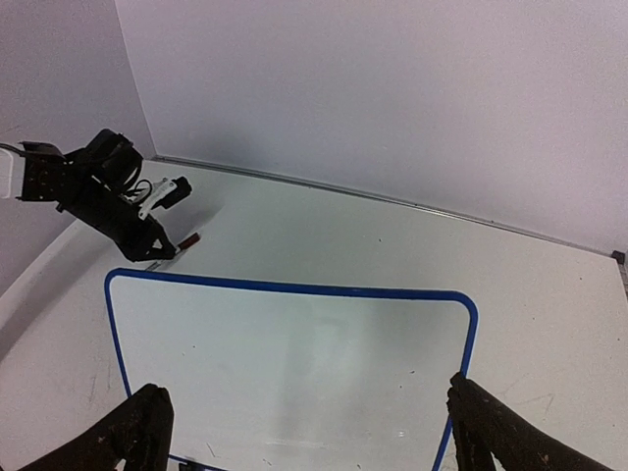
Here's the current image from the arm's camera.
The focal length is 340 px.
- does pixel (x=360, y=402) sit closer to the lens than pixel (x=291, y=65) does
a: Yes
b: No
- a
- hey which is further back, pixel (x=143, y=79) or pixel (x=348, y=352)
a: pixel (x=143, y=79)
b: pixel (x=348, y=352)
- a
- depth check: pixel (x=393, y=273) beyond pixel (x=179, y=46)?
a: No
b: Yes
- a
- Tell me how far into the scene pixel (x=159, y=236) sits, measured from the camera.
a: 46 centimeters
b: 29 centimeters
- a
